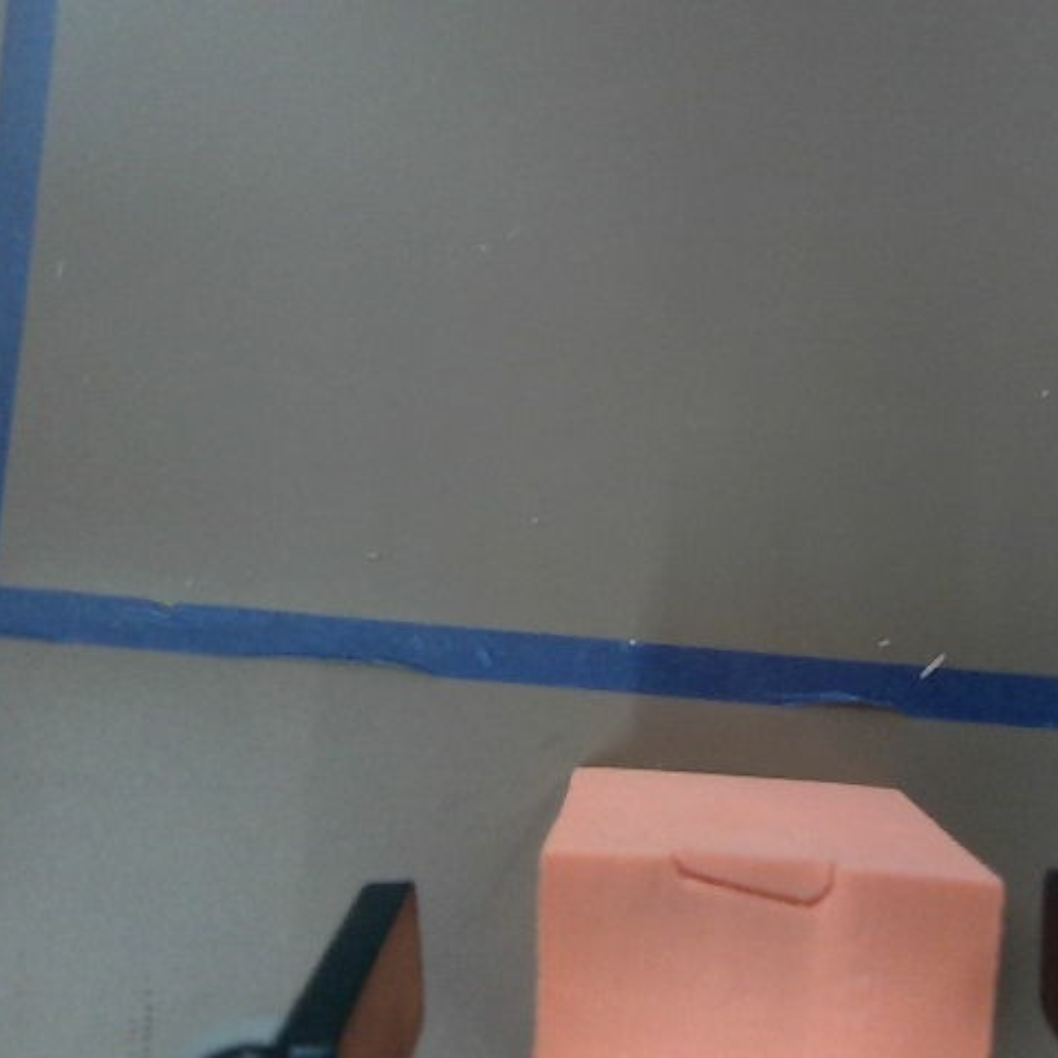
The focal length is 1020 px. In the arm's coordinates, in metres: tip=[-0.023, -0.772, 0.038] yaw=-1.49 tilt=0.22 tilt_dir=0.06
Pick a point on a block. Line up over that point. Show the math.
Block: pixel (735, 915)
Going straight down, the gripper lands at: (724, 900)
Gap right in the image ≈ -0.001 m
Gap up in the image ≈ 0.005 m
Image right, in the arm's axes = (cos(yaw), sin(yaw)) = (cos(-1.49), sin(-1.49)) = (0.081, -0.997)
Image up, in the arm's axes = (-sin(yaw), cos(yaw)) = (0.997, 0.081)
Move = gap right · image right + gap up · image up = -0.001 · (0.081, -0.997) + 0.005 · (0.997, 0.081) = (0.005, 0.001) m
New position = tip + move = (-0.023, -0.772) + (0.005, 0.001) = (-0.018, -0.771) m
Length of the move = √(0.005² + 0.001²) = 0.005 m
Lined up to begin with (within 0.02 m)? 0.005 < 0.02, so yes
